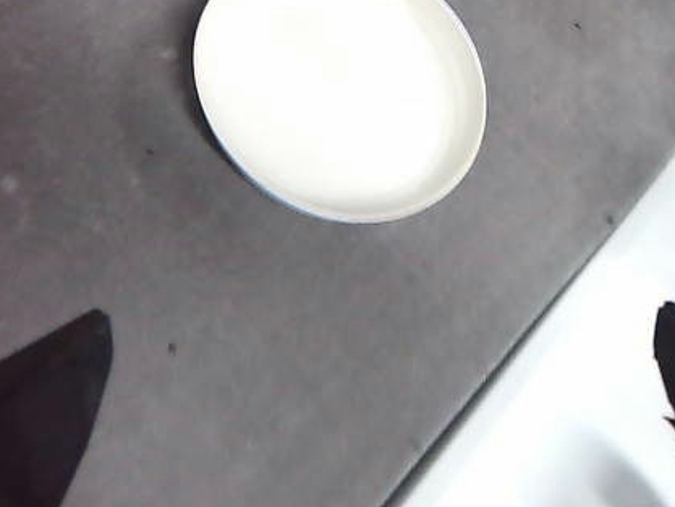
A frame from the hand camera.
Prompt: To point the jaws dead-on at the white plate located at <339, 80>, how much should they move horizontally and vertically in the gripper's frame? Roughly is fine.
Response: left by 3 centimetres, down by 6 centimetres

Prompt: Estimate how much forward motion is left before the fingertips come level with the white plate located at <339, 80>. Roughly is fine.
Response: 39 centimetres

